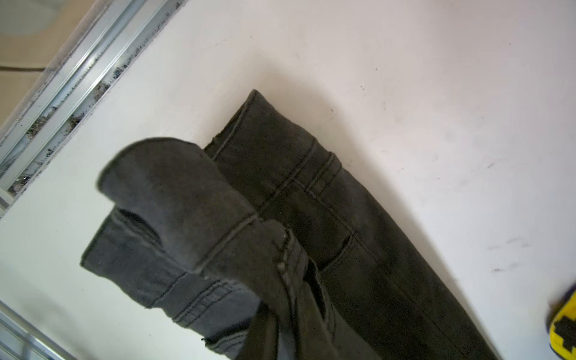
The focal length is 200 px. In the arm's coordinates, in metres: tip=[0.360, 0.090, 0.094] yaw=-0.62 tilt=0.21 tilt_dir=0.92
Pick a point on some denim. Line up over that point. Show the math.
Denim: pixel (394, 304)
Spot straight below the gripper: (284, 215)
Error right in the picture ≈ 0.096 m
Error up in the picture ≈ -0.071 m
Picture right, in the arm's axes = (cos(yaw), sin(yaw)) = (cos(-0.62), sin(-0.62)) = (0.814, -0.581)
Picture up, in the arm's axes = (-sin(yaw), cos(yaw)) = (0.581, 0.814)
Move = error right · picture right + error up · picture up = 0.096 · (0.814, -0.581) + (-0.071) · (0.581, 0.814) = (0.037, -0.114) m
Target = tip + move = (0.360, 0.090) + (0.037, -0.114) = (0.397, -0.024) m
Distance to move = √(0.037² + (-0.114)²) = 0.120 m
Lined up before the move (within 0.02 m)? 0.120 ≥ 0.02, so no
